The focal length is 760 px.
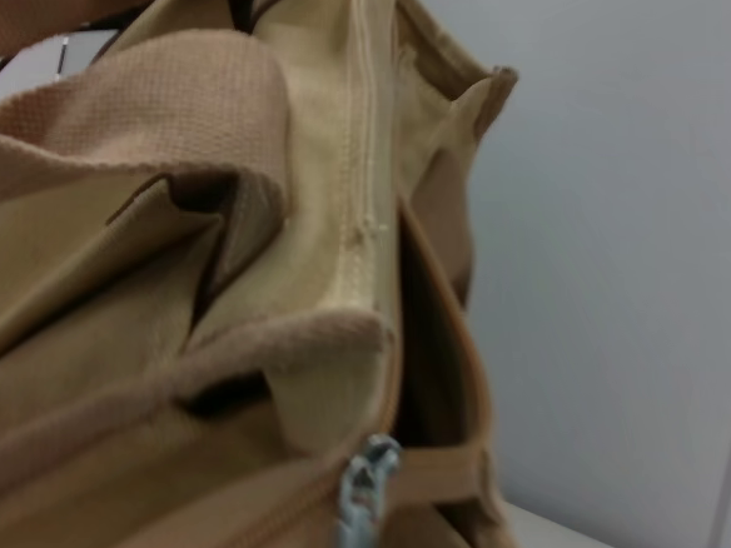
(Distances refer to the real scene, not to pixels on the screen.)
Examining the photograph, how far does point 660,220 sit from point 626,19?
0.157 meters

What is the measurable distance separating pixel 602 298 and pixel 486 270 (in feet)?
0.325

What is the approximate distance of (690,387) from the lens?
1.709 feet

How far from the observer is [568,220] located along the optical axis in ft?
1.910

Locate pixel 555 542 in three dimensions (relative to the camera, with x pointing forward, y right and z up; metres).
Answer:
(0.542, 0.136, -0.192)

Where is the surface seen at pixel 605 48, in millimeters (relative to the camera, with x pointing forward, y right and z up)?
(579, 183, 173)

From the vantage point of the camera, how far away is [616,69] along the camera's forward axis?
1.875ft

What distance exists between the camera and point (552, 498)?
1.890ft

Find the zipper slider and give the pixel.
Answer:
[366, 497]

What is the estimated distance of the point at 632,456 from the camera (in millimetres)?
542

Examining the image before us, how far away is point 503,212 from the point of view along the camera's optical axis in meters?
0.615

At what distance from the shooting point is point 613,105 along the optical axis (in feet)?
1.869

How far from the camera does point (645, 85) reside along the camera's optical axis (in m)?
0.558

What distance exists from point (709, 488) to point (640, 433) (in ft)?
0.183

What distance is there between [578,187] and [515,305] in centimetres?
10.5
